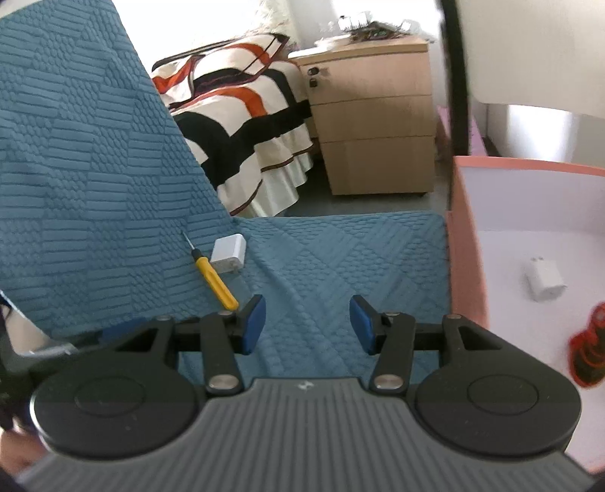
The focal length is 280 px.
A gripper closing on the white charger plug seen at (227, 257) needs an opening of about 55 mm.
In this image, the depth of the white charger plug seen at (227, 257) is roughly 409 mm.
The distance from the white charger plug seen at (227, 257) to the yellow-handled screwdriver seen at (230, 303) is 78 mm.
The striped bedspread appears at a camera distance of 643 mm.
